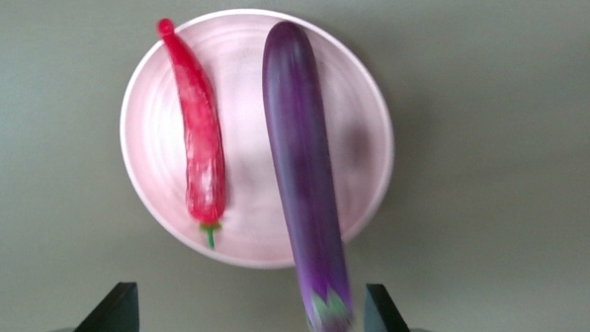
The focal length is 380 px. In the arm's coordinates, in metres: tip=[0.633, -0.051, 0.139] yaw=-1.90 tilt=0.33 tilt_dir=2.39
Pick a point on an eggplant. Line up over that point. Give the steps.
Eggplant: pixel (302, 173)
Spot straight below the gripper: (280, 189)
Offset right in the picture ≈ 0.014 m
Offset up in the picture ≈ 0.013 m
Picture right, in the arm's axes = (cos(yaw), sin(yaw)) = (cos(-1.90), sin(-1.90)) = (-0.323, -0.946)
Picture up, in the arm's axes = (-sin(yaw), cos(yaw)) = (0.946, -0.323)
Move = offset right × picture right + offset up × picture up = 0.014 × (-0.323, -0.946) + 0.013 × (0.946, -0.323) = (0.008, -0.017) m
Target = tip + move = (0.633, -0.051) + (0.008, -0.017) = (0.641, -0.068) m
Distance to move = √(0.008² + (-0.017)²) = 0.019 m
Lined up to begin with (within 0.02 m)? 0.019 < 0.02, so yes
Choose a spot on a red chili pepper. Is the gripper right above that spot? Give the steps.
Red chili pepper: pixel (198, 139)
Spot straight below the gripper: (280, 189)
Offset right in the picture ≈ -0.065 m
Offset up in the picture ≈ 0.018 m
Picture right, in the arm's axes = (cos(yaw), sin(yaw)) = (cos(-1.90), sin(-1.90)) = (-0.323, -0.946)
Picture up, in the arm's axes = (-sin(yaw), cos(yaw)) = (0.946, -0.323)
Move = offset right × picture right + offset up × picture up = -0.065 × (-0.323, -0.946) + 0.018 × (0.946, -0.323) = (0.038, 0.056) m
Target = tip + move = (0.633, -0.051) + (0.038, 0.056) = (0.671, 0.005) m
Distance to move = √(0.038² + 0.056²) = 0.068 m
Lined up (within 0.02 m)? 0.068 ≥ 0.02, so no
